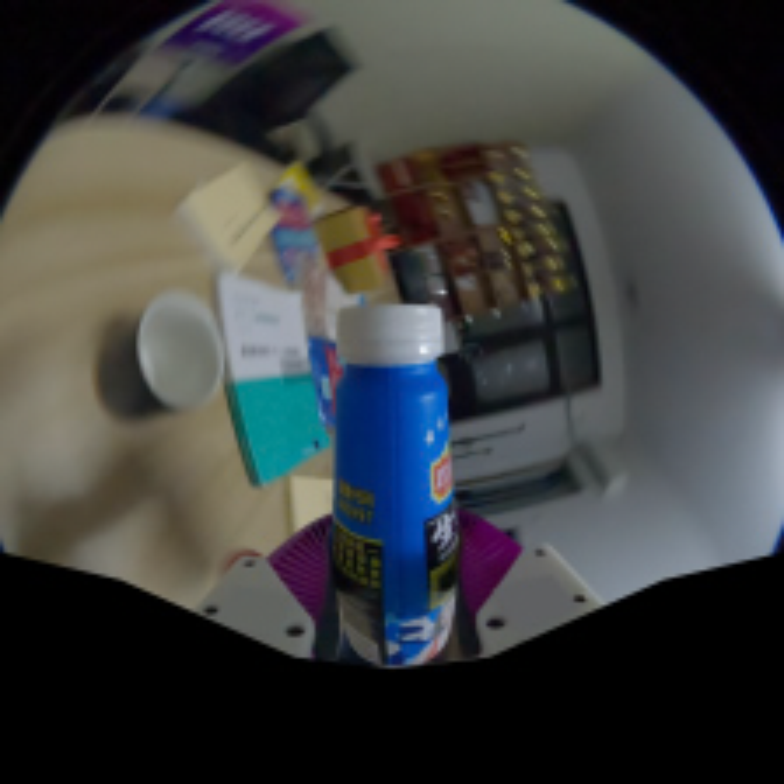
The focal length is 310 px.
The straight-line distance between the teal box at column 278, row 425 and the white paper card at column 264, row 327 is 5.3 inches.
